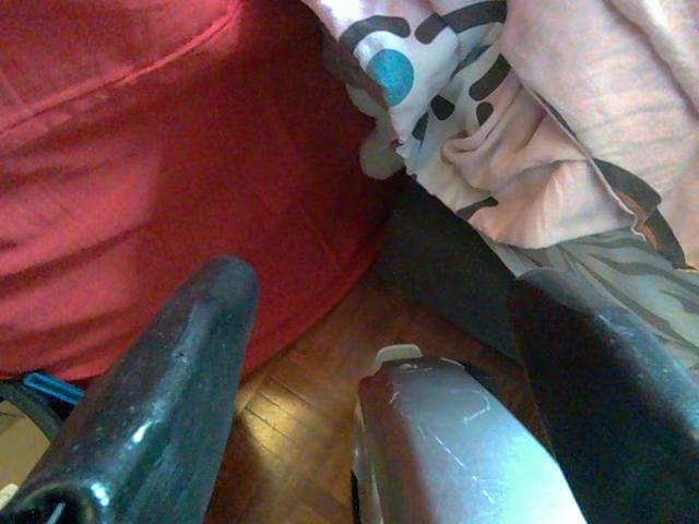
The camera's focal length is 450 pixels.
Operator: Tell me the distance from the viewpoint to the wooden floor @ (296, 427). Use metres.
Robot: 0.56
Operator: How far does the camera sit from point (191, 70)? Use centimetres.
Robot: 22
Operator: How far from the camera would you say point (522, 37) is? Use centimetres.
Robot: 20
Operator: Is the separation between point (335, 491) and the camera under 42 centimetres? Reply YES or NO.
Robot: NO
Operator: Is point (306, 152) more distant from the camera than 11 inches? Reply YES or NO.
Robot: YES
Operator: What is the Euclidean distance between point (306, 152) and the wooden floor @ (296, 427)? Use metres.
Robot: 0.35
